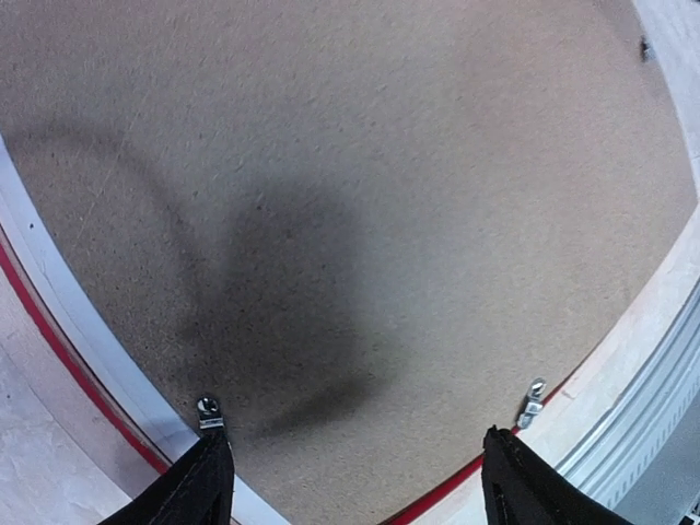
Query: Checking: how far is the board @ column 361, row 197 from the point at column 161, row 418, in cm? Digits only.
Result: 9.4
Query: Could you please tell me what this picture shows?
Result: It shows a close view of a flat, speckled brown panel with pale edging, red strips and small metal clips, with two dark gripper fingers at the bottom.
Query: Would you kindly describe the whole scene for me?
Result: A flat brown surface with fine speckles fills most of the view, and a soft dark shadow falls across it. Pale borders run along its sides, with red strips beside them and small shiny metal clips near the edges. The dark tips of a gripper reach in from the bottom, and a grey ridged piece is visible at the lower right.
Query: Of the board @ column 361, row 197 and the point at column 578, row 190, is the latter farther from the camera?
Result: yes
